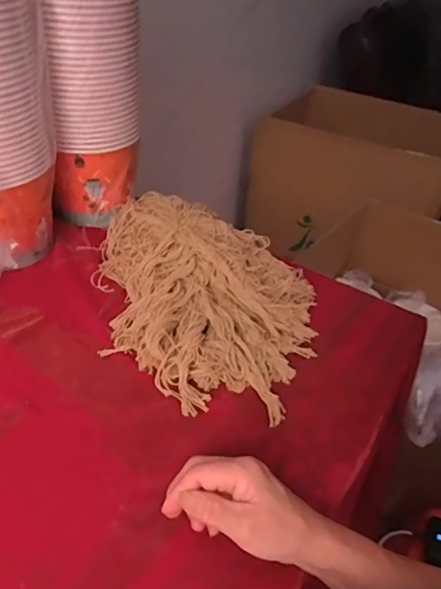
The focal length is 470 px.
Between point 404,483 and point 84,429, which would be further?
point 404,483

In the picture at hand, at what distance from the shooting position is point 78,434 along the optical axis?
474 mm

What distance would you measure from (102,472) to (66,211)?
447 millimetres

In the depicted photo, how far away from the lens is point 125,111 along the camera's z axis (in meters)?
0.67

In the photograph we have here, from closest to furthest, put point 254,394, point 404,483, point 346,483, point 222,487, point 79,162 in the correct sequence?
point 222,487 < point 346,483 < point 254,394 < point 79,162 < point 404,483

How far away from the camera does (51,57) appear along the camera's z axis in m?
0.58

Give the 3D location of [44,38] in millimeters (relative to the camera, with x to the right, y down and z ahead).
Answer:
(-209, -303, 566)

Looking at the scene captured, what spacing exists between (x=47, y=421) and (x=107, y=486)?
100 millimetres

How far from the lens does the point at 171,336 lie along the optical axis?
0.56m

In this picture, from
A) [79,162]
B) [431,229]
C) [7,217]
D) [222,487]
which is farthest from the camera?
[431,229]

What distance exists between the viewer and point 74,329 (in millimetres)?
584

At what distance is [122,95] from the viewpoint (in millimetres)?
653

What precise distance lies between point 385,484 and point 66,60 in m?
0.86

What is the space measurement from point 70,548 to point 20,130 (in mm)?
458

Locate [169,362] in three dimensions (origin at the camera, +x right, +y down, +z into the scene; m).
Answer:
(-0.059, 0.078, 0.534)

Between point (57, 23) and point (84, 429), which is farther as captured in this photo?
point (57, 23)

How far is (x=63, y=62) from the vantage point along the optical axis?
0.59m

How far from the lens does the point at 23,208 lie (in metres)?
0.62

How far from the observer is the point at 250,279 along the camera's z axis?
600mm

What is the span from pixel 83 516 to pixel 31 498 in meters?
0.05

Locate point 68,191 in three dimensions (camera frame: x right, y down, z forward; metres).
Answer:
(-0.233, -0.158, 0.725)

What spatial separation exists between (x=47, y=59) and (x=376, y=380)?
557 mm

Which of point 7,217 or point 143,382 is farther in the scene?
point 7,217
